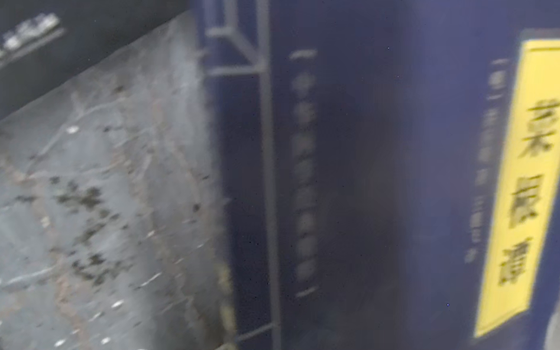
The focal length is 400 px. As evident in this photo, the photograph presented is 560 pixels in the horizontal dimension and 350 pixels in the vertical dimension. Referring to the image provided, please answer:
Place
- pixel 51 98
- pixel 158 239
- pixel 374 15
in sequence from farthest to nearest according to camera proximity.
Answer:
pixel 158 239 → pixel 51 98 → pixel 374 15

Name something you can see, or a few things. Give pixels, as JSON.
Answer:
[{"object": "navy book", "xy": [382, 181]}]

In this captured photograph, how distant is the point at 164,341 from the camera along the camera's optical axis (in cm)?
13.9

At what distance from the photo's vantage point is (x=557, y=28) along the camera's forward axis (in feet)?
0.349

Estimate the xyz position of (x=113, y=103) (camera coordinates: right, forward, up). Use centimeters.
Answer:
(-4.4, 11.2, 1.8)

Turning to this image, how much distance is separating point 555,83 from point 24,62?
0.440 feet

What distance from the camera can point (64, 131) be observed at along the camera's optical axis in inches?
4.21

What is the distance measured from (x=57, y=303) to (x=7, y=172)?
0.038 m

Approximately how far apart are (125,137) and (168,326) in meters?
0.064

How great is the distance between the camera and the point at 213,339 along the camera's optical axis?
151 mm

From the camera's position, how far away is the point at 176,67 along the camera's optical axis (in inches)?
4.68

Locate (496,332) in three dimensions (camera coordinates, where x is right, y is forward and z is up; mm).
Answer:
(79, 137, -54)

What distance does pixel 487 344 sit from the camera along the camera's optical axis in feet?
0.447

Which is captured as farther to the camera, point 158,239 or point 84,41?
point 158,239

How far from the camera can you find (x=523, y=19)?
99 mm

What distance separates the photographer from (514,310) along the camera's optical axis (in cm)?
13.9

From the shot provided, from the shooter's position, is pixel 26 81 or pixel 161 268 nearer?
pixel 26 81
